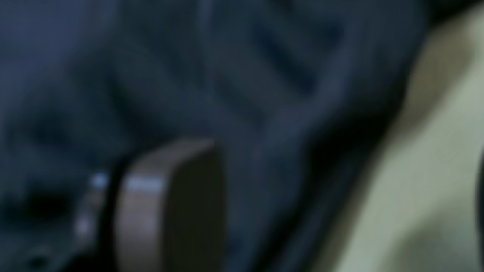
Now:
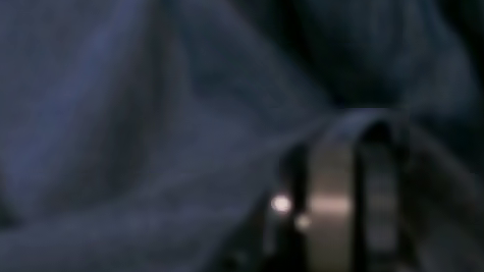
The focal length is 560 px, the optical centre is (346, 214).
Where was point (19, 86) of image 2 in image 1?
out of view
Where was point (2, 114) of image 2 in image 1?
out of view
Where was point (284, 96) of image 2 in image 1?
out of view
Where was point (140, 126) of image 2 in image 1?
out of view
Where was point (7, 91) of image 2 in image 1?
out of view
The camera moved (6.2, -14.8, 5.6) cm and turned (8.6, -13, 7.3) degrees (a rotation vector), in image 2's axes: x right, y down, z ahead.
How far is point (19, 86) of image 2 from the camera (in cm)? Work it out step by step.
Same point in image 1: out of view, so can't triangulate
Estimated depth ≈ 18.4 cm
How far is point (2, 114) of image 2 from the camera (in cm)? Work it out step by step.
Same point in image 1: out of view, so can't triangulate
Estimated depth ≈ 18.3 cm
